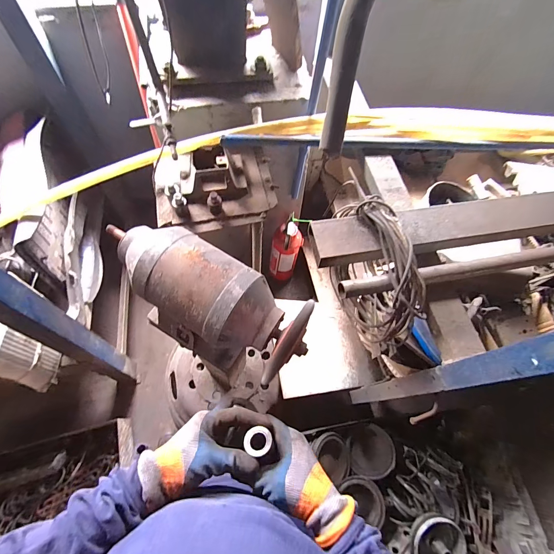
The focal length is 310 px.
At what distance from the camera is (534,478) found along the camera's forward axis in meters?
1.423

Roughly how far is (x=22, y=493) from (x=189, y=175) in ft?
4.408

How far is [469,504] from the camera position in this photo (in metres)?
1.160

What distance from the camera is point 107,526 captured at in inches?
12.26

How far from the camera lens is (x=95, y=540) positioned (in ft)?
1.022

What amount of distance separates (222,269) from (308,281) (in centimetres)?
113.7

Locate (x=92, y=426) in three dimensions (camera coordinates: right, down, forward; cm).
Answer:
(-76.1, 61.6, 126.7)

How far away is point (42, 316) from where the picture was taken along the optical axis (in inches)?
32.56

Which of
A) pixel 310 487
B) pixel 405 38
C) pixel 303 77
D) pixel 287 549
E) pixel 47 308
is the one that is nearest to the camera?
pixel 287 549

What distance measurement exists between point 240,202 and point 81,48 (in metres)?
0.886

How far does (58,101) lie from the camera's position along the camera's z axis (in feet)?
3.763

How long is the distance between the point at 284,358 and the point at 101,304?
1.452m

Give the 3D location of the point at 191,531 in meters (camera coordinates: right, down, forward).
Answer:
(-0.081, 0.244, 0.294)

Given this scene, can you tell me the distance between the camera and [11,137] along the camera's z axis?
115.4 cm

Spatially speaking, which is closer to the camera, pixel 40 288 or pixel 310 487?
pixel 310 487

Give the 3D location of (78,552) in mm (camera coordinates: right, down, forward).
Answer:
(-193, 268, 299)

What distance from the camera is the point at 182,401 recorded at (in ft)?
3.644

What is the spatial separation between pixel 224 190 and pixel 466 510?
4.712ft

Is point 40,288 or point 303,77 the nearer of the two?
point 303,77

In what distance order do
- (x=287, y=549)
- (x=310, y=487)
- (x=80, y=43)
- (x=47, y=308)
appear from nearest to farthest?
(x=287, y=549), (x=310, y=487), (x=47, y=308), (x=80, y=43)

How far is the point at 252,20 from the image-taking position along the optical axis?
3.341 feet

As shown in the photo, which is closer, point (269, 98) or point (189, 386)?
point (269, 98)

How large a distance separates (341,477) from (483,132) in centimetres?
135.8
